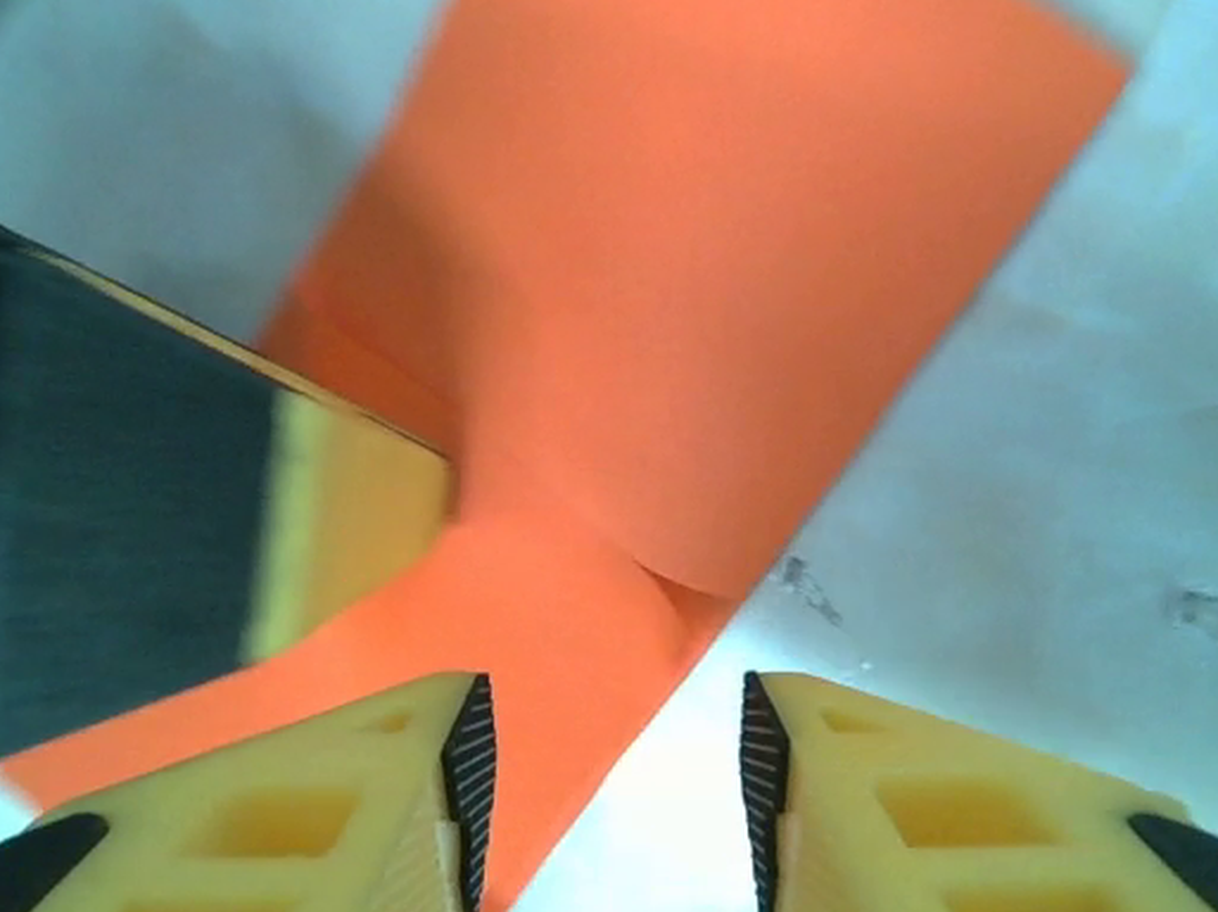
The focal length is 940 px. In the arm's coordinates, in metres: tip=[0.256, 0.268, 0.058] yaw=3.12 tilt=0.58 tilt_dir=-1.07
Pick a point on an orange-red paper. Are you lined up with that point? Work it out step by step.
Orange-red paper: at (732, 127)
Going straight down, the gripper lands at: (720, 611)
Offset right in the picture ≈ 0.002 m
Offset up in the picture ≈ 0.073 m
Picture right, in the arm's axes = (cos(yaw), sin(yaw)) = (cos(3.12), sin(3.12)) = (-1.000, 0.022)
Picture up, in the arm's axes = (-sin(yaw), cos(yaw)) = (-0.022, -1.000)
Move = offset right · picture right + offset up · picture up = 0.002 · (-1.000, 0.022) + 0.073 · (-0.022, -1.000) = (-0.004, -0.073) m
Target = tip + move = (0.256, 0.268) + (-0.004, -0.073) = (0.252, 0.195) m
Distance to move = √((-0.004)² + (-0.073)²) = 0.073 m
Lined up (within 0.02 m)? 0.073 ≥ 0.02, so no
